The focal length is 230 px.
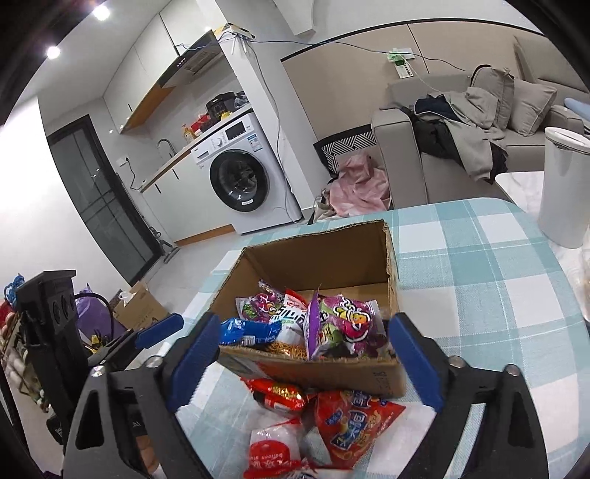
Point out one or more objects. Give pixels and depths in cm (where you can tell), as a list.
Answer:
- open cardboard box [321, 258]: 28.2 cm
- purple snack bag [343, 321]: 15.2 cm
- blue cookie packet [247, 330]: 19.6 cm
- white bin [564, 184]

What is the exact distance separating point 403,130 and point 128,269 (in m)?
2.774

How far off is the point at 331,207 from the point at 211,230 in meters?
1.253

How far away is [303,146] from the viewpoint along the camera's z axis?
1504 millimetres

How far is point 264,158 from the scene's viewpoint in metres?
1.394

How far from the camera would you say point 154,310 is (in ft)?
4.106

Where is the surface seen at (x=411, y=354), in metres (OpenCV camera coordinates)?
(0.044, 0.042, 0.081)

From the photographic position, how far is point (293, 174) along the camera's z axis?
151.0 cm

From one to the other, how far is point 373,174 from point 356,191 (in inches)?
8.86

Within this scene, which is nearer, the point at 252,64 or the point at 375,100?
the point at 252,64

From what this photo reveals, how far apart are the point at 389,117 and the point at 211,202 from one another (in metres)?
1.557

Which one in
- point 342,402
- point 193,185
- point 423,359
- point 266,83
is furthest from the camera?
point 193,185

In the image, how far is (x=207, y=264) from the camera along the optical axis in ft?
5.815

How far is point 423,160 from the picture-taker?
100.1 centimetres

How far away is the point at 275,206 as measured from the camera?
5.554ft

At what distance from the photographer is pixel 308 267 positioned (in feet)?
0.982

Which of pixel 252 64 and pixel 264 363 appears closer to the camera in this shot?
pixel 264 363

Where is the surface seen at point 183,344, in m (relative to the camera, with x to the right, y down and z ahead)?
(-0.049, 0.036, 0.076)
